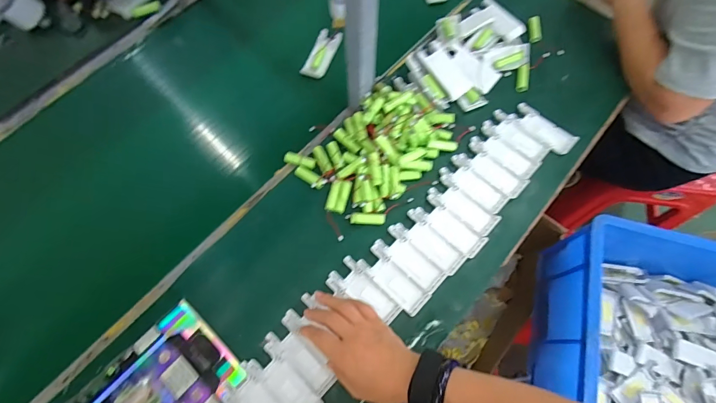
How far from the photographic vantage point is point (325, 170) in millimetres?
581

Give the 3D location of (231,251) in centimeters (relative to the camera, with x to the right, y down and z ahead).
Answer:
(-18.4, 7.4, 54.3)

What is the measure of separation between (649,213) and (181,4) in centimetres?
153.3

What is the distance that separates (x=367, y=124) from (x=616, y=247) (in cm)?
56.5

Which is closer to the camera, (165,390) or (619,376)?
(165,390)

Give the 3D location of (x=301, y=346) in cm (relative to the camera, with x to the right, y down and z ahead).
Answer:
(-7.6, 19.4, 49.8)

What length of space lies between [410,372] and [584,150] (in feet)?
1.524

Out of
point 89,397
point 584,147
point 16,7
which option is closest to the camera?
point 89,397

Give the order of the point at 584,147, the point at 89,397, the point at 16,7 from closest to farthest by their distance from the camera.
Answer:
1. the point at 89,397
2. the point at 584,147
3. the point at 16,7

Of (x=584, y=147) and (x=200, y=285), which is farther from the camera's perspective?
(x=584, y=147)

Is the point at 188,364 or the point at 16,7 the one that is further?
the point at 16,7

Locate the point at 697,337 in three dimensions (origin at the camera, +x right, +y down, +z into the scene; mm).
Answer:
(657, 262, 720)

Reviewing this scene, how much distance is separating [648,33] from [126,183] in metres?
1.059

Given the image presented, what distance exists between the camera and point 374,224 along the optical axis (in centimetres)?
55.4

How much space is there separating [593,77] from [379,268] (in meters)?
0.527

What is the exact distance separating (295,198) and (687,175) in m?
0.842

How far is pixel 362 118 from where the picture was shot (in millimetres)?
590

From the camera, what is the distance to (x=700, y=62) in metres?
0.536

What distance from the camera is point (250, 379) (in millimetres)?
485

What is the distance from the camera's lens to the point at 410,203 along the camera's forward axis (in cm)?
56.7

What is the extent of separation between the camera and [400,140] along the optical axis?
589mm

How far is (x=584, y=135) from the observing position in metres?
0.609

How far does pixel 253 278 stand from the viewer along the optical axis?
0.530 meters
